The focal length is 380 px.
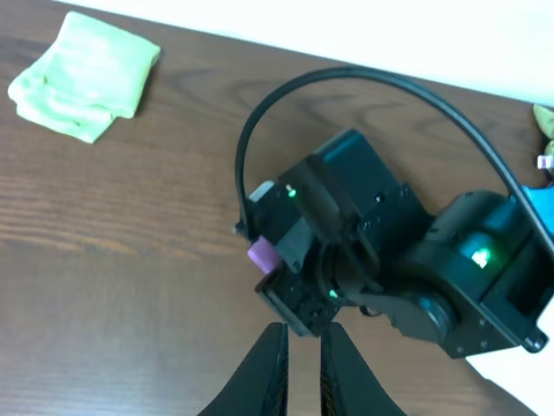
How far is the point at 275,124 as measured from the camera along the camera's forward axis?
22.18 inches

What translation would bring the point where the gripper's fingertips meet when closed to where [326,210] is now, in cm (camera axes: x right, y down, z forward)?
(2.5, -3.2, 13.4)

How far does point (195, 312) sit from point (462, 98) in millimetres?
593

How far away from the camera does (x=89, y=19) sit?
19.95 inches

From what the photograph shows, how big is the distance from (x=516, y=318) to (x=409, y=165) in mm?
460

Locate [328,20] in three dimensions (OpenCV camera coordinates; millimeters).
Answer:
(80, -291, 576)

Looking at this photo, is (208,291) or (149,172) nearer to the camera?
(208,291)

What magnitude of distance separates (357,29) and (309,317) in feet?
1.555

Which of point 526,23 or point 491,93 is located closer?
point 526,23

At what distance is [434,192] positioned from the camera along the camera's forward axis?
590 millimetres

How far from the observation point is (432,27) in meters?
0.577

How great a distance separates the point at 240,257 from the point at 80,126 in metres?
0.258

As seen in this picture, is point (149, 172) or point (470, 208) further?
point (149, 172)

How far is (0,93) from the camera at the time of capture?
48.8 centimetres

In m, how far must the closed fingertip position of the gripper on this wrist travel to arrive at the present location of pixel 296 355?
0.396

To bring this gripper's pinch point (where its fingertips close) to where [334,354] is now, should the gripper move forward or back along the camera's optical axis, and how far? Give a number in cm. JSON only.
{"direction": "back", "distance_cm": 2.1}

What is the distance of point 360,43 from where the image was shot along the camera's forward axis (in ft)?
2.016

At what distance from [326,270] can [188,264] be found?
245mm

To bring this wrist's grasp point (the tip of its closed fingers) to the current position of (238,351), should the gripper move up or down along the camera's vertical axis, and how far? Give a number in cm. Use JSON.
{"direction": "down", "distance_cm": 13.7}

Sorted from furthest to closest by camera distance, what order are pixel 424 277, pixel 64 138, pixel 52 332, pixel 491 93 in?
pixel 491 93 → pixel 64 138 → pixel 52 332 → pixel 424 277

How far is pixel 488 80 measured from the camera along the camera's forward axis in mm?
676

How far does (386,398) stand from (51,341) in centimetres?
45.2

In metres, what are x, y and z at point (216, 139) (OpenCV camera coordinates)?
(-0.084, -0.096, 0.534)

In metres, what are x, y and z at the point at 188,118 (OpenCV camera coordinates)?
(-0.123, -0.125, 0.535)

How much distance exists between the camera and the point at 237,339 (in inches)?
17.85

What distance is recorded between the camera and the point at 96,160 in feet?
1.597

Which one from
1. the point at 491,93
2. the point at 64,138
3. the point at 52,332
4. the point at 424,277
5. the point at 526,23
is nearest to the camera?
the point at 424,277
